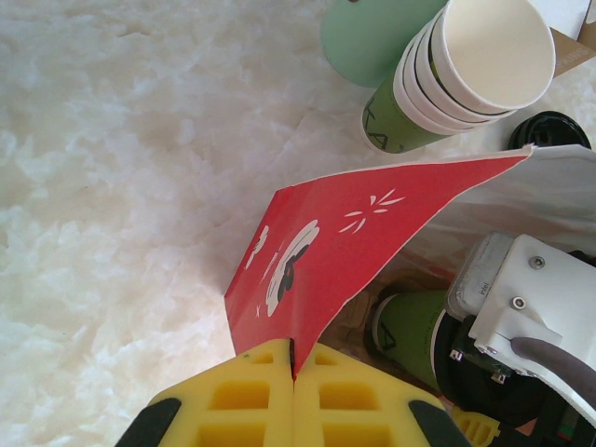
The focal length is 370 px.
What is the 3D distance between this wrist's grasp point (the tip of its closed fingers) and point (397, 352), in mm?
212

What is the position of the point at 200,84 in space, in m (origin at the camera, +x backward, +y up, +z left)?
(-0.348, 0.136, 0.087)

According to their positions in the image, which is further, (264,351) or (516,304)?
(516,304)

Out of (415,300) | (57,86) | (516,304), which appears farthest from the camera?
(57,86)

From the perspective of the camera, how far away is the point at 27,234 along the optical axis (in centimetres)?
30.4

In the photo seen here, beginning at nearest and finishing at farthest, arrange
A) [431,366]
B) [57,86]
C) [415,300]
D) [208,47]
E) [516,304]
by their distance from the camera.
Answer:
[516,304], [431,366], [415,300], [57,86], [208,47]

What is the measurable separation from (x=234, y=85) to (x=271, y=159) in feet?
0.266

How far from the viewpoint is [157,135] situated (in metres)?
0.335

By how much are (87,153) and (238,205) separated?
0.140 meters

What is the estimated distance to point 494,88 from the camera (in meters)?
0.232

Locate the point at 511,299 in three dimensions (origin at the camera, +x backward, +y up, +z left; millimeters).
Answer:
(-149, -30, -90)

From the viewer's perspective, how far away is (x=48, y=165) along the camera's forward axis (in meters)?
0.312

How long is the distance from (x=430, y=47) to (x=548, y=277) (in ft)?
0.544

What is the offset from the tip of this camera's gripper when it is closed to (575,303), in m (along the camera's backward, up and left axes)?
(-0.052, 0.004, -0.113)

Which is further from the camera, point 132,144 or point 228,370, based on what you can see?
point 132,144

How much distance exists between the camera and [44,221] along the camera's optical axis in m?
0.307

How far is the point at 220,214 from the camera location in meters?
0.341

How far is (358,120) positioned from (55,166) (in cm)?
28.9

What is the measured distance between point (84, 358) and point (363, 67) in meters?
0.366

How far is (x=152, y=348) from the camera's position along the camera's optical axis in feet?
1.042

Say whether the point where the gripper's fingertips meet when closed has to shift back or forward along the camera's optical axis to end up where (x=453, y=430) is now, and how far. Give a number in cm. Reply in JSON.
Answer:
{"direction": "back", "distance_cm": 3.8}

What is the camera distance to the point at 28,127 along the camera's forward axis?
0.311 meters

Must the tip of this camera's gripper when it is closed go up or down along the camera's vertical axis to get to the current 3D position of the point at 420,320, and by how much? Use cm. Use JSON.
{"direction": "down", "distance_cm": 3.1}

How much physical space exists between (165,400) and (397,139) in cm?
31.3

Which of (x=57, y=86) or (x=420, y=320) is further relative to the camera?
(x=57, y=86)

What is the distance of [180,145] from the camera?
13.33 inches

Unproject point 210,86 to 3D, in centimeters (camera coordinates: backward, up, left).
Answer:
(-35.0, 13.5, 7.8)
